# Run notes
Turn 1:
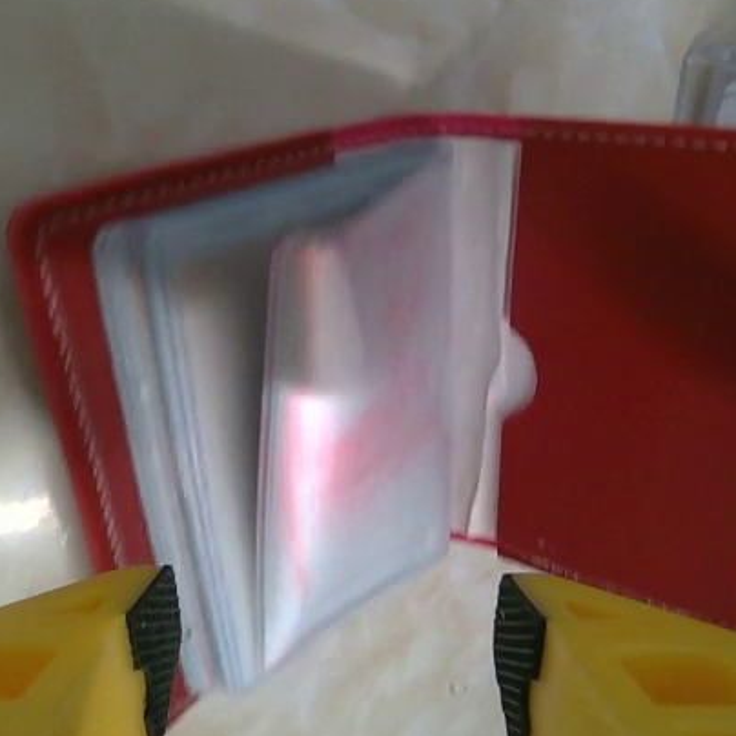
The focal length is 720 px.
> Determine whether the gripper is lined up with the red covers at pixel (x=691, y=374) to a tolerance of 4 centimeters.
Nope.
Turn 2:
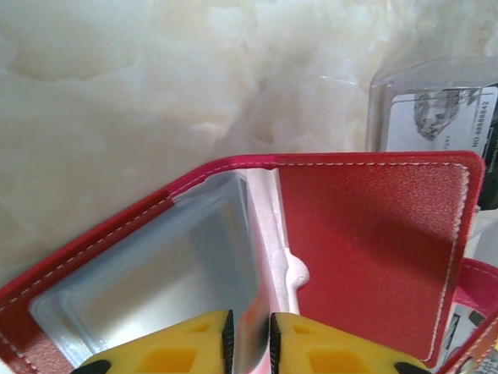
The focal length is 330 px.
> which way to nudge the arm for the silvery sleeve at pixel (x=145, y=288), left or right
Left.
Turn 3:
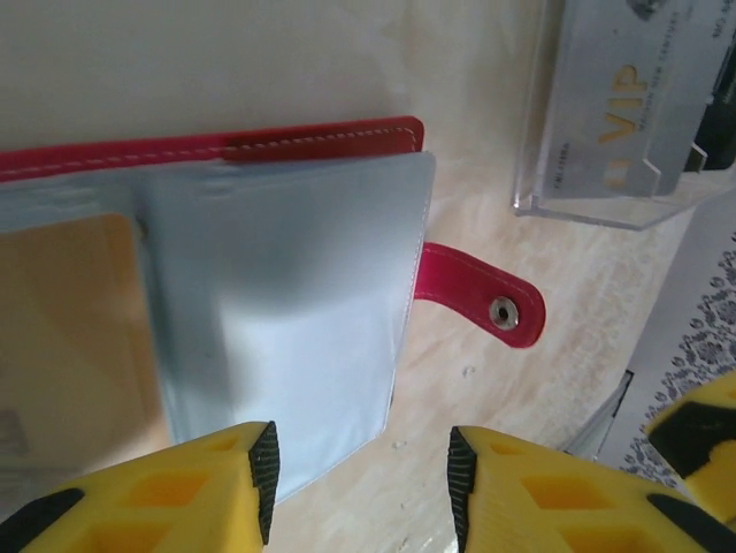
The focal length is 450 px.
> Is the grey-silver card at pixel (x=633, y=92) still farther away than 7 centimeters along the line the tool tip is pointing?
Yep.
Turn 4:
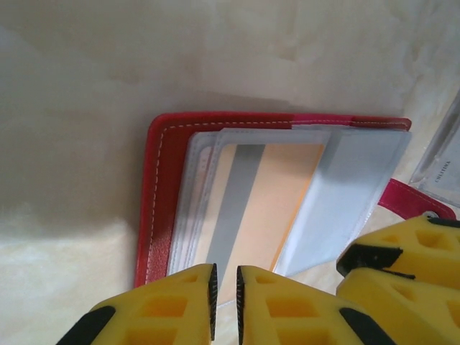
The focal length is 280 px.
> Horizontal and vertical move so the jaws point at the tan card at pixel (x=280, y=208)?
2.4 centimeters right; 0.2 centimeters up.
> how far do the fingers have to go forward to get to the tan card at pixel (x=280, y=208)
3.9 centimeters.
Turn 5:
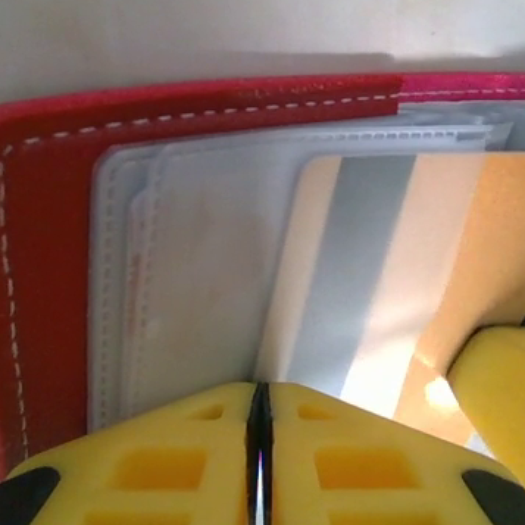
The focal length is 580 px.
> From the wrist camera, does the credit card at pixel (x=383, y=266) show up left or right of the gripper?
Right.
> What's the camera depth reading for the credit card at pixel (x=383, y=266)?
9.0 centimeters.
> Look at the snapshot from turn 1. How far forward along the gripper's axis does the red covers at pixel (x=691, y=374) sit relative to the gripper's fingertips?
4.3 centimeters.
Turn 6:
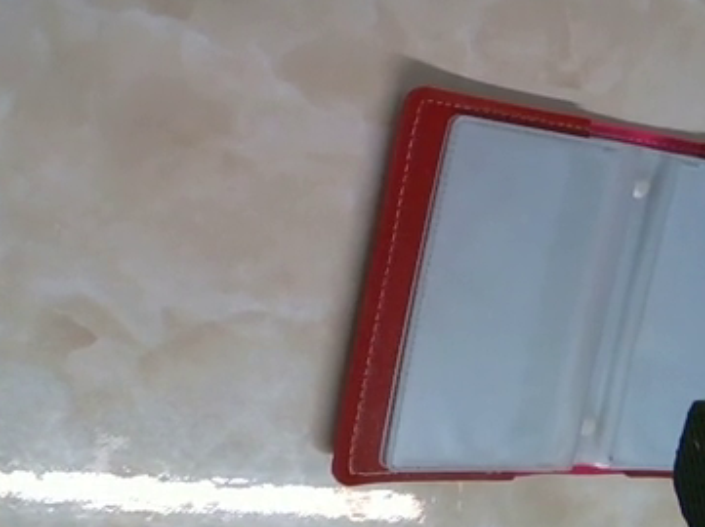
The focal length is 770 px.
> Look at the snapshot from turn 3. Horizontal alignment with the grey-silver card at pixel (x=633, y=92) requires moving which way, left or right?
Right.
